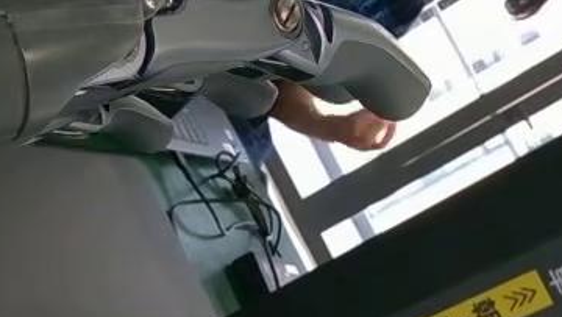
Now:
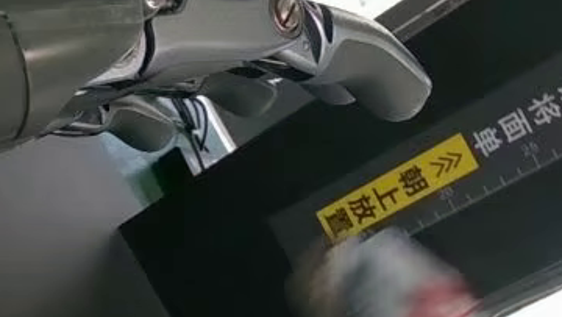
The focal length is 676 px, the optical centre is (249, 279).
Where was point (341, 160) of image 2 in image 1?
[414, 286]
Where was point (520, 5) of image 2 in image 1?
out of view
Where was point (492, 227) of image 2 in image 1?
out of view
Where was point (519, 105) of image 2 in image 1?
out of view
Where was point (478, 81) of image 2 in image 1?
[554, 221]
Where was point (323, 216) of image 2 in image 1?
out of view
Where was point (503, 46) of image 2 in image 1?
out of view
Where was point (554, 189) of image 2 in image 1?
out of view
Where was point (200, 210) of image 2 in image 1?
out of view
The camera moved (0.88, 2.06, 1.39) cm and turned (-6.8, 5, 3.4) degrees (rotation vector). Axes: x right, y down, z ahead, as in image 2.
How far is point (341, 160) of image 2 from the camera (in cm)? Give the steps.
Same point in image 1: (414, 286)
Lens distortion: small
With the camera's turn undone = (414, 286) rotated by (6.8, -5, -3.4) degrees = (351, 198)
Parallax in y = 198 - 160 = 38 px
Pixels from centre = 198 - 279 = -81 px
Depth = (focal length * move down - pixels from centre * move ahead) / parallax = (676 * 2.06 - (-81) * 1.39) / 38 = (1392.56 - (-112.59)) / 38 = 1505.15 / 38 = 39.6 cm
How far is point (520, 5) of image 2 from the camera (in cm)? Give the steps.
Same point in image 1: out of view, so can't triangulate
Depth by eye: about 34.6 cm
